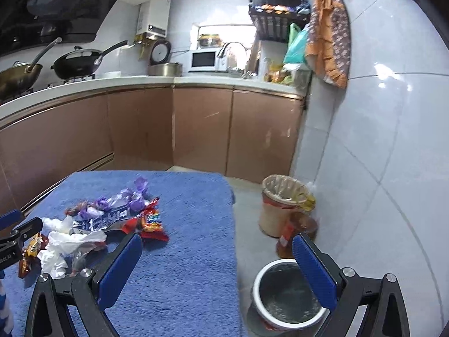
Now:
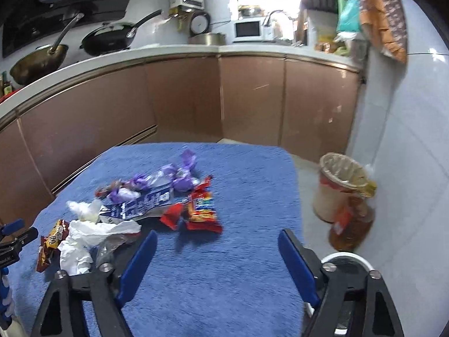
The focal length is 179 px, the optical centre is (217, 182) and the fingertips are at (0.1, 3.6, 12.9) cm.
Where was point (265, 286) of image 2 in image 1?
[204, 278]
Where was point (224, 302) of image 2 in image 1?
[173, 291]
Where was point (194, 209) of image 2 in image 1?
[145, 222]
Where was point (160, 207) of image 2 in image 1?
[120, 221]
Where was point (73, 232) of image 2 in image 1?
[52, 241]
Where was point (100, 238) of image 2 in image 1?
[75, 245]
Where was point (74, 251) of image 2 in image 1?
[53, 257]
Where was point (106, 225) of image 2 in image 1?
[79, 235]
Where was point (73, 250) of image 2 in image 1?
[52, 256]
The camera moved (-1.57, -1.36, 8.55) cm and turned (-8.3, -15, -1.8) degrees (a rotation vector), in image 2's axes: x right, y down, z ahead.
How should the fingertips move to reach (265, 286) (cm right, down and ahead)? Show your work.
Match in image 1: (204, 278)
Lens distortion: too large to triangulate
Depth by eye ~ 19.1 cm
Right of the camera ~ 6.0 cm
Down from the camera ~ 13.0 cm
Offset = (right, down, depth) - fingertips = (6.0, 13.0, 19.1) - (0.1, 3.6, 12.9) = (5.9, 9.4, 6.2) cm
Would closing now pinch that exact spot? no
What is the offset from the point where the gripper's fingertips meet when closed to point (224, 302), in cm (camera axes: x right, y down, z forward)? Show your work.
Match in image 1: (173, 291)
Lens distortion: large, but it has little effect on this depth
Corrected for the turn = (173, 291) rotated by (8.3, 15, 1.8) degrees = (219, 255)
Disparity in y = 255 - 302 = -47 px
Pixels from centre = 255 - 182 = 73 px
Depth = (focal length * move down - pixels from centre * move ahead) / disparity = (179 * (-1.36) - 73 * 8.55) / (-47) = (-243.44 - 624.15) / (-47) = -867.59 / (-47) = 18.5 cm
Right of the camera ~ 0.8 cm
Down from the camera ~ 14.9 cm
Offset = (right, down, depth) - fingertips = (0.8, 14.9, 18.5) - (0.1, 3.6, 12.9) = (0.7, 11.3, 5.6) cm
Would closing now pinch that exact spot? no
